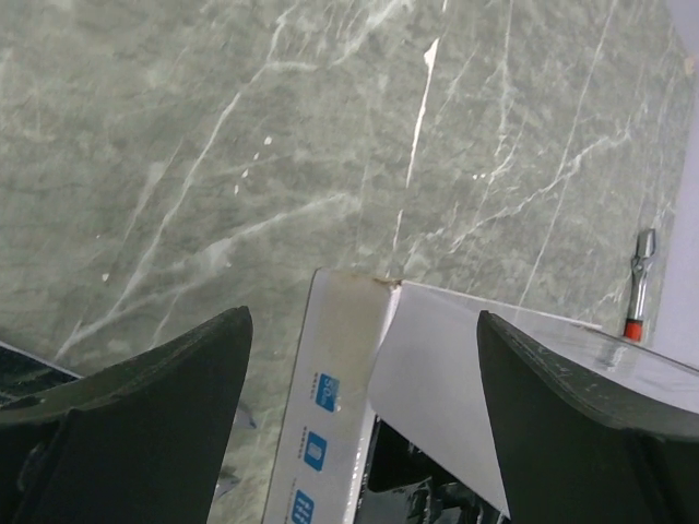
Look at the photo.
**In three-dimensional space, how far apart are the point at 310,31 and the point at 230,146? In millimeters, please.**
77 millimetres

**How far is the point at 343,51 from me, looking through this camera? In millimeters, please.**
256 millimetres

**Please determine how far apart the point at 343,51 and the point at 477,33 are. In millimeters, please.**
131 millimetres

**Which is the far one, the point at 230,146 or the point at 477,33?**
the point at 477,33

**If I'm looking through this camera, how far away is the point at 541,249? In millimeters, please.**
423 millimetres

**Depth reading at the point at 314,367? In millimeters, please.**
238 millimetres

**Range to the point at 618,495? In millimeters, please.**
59 millimetres

